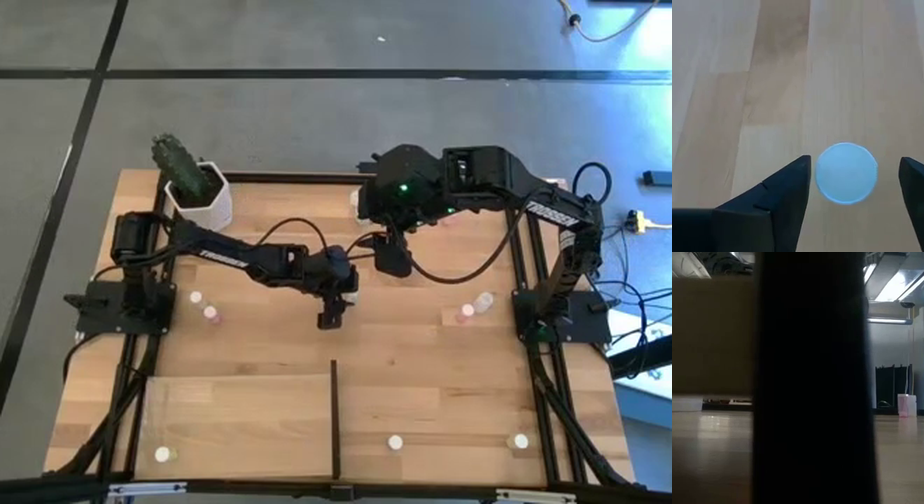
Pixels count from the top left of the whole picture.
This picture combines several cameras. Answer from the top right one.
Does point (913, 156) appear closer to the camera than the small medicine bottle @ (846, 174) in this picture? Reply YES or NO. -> NO
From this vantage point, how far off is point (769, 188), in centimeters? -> 7.2
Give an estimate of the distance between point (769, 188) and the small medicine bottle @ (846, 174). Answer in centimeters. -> 3.4
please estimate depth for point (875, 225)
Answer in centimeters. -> 13.7
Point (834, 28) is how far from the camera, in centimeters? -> 19.6
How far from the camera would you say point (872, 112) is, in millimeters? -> 162
